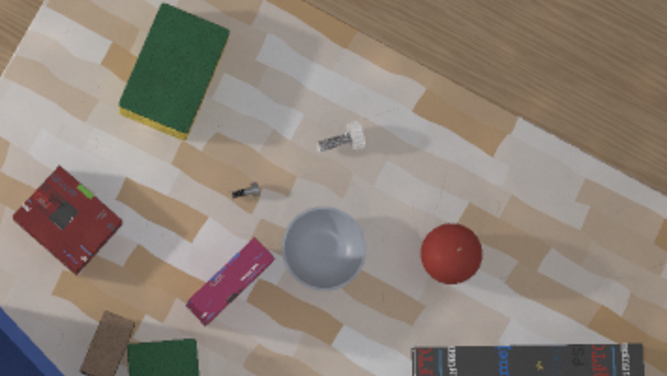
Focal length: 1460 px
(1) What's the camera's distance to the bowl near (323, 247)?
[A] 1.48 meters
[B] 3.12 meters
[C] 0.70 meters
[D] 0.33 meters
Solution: A
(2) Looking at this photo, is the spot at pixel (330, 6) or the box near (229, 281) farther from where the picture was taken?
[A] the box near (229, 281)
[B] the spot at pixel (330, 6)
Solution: B
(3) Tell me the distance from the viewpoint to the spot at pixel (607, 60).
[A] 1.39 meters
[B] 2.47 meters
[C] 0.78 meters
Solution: B
